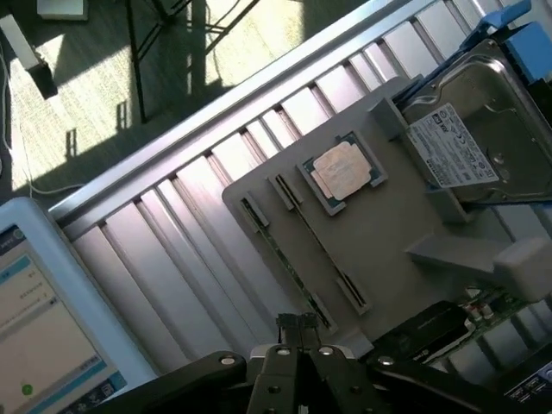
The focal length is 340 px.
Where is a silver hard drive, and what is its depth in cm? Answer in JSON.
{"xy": [465, 128], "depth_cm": 22.3}
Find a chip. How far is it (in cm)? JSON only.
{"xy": [342, 171], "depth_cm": 30.3}
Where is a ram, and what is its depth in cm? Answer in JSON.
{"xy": [288, 259], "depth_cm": 31.5}
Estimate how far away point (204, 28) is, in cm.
115.6
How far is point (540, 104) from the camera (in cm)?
17.3
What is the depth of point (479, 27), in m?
0.177
